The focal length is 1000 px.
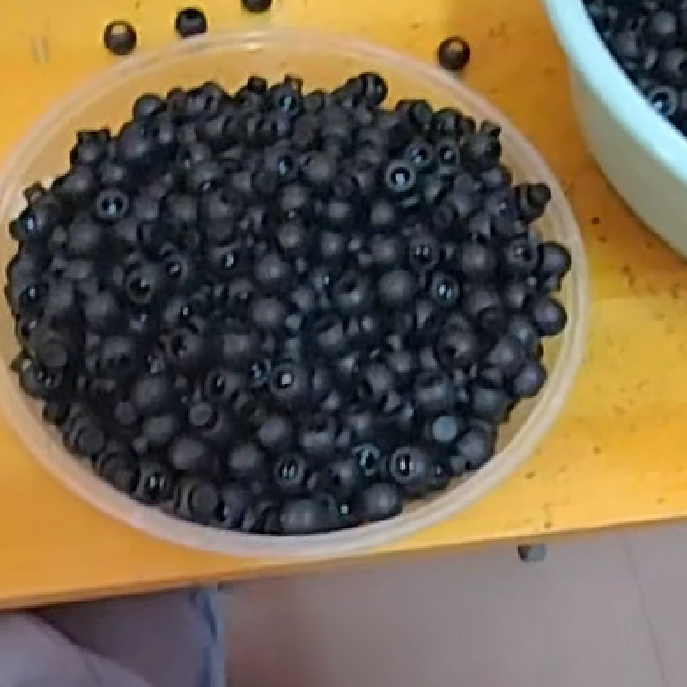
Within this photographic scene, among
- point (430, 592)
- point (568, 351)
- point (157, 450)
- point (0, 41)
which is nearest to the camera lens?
point (157, 450)

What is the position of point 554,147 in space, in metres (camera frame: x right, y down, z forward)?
(0.100, -0.094, 0.477)

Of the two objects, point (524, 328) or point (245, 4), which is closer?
point (524, 328)

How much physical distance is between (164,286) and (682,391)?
21.3 centimetres

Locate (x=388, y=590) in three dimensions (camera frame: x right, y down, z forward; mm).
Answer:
(37, 206, 856)

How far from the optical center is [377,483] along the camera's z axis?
0.353 meters

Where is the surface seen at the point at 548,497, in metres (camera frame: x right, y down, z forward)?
(0.077, 0.058, 0.389)

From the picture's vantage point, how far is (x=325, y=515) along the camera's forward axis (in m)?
0.348

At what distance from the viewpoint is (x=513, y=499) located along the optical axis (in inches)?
15.32

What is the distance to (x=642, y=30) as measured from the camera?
42.4 cm

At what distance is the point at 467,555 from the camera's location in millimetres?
876

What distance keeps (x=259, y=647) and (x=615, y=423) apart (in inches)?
19.19

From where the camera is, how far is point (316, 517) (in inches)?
13.67

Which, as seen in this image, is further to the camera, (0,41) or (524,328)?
(0,41)

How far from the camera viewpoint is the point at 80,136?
0.407 m

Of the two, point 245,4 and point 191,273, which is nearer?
point 191,273

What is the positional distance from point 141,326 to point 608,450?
0.186 metres

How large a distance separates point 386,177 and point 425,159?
2.9 centimetres

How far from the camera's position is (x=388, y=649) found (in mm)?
852

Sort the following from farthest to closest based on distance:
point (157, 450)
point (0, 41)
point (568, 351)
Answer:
point (0, 41) → point (568, 351) → point (157, 450)

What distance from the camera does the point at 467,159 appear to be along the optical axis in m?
0.407

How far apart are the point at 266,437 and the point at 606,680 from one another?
629 millimetres
